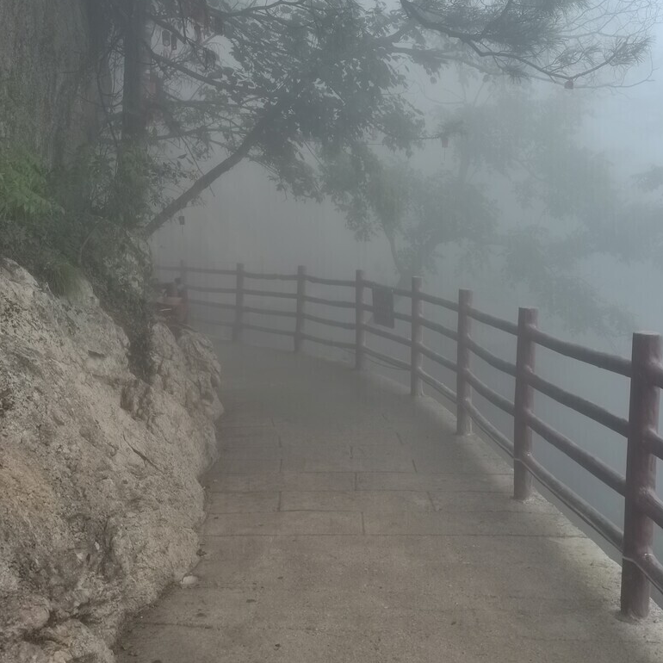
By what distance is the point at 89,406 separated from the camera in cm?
369

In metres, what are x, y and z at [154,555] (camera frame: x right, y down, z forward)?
(-0.79, 1.00, 3.37)

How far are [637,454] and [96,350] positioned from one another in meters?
2.90

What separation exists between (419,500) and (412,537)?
0.61 metres

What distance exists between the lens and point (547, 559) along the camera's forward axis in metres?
3.74

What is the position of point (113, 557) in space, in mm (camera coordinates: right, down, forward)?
(-893, 928, 3102)

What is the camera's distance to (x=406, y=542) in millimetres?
3890

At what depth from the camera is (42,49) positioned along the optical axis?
17.8ft

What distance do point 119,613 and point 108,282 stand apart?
2651 millimetres

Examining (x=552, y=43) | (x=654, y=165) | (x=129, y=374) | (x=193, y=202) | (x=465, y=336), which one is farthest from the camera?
(x=654, y=165)

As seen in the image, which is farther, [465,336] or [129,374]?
[465,336]

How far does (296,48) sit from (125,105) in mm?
2156

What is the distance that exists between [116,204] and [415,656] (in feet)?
13.6

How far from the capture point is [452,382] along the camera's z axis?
21399mm

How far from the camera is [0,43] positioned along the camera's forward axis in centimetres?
472

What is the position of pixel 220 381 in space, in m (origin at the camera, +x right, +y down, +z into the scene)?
(-1.19, 0.55, 8.17)

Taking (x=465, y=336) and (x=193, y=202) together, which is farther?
(x=193, y=202)

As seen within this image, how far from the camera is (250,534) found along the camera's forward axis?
4.01m

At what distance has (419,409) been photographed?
7154 millimetres

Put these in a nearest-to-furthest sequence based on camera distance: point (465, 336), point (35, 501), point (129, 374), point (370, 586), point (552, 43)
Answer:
point (35, 501), point (370, 586), point (129, 374), point (465, 336), point (552, 43)

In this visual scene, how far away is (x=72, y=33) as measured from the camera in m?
6.12

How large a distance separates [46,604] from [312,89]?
22.1 ft
